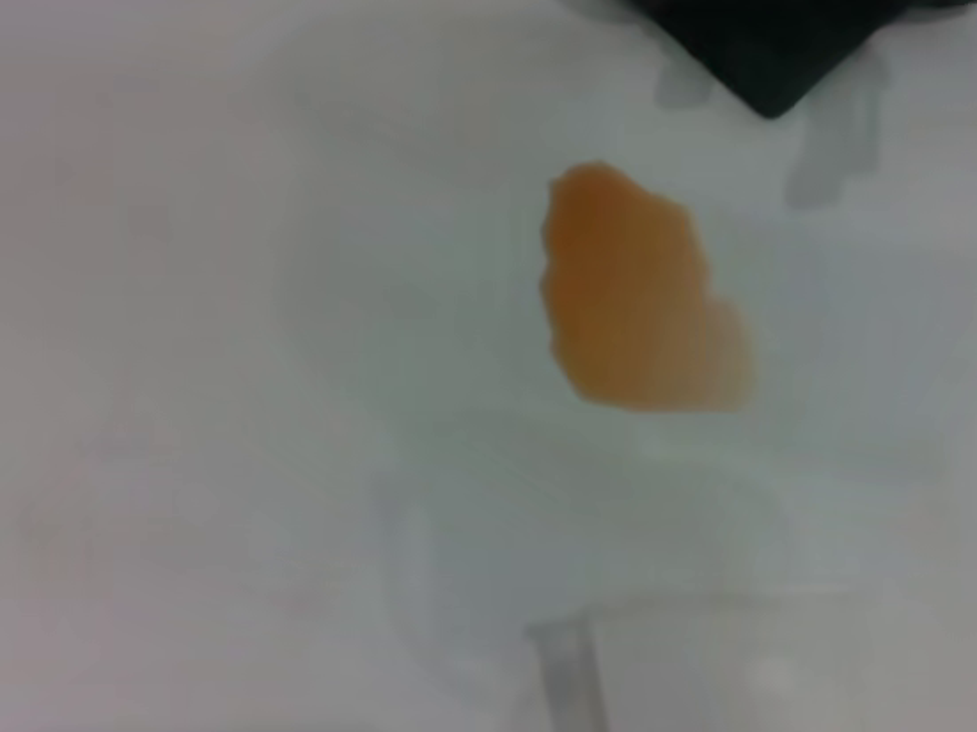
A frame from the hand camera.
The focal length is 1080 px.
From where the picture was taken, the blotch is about 13.4 in away.
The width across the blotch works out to 2.1 in.
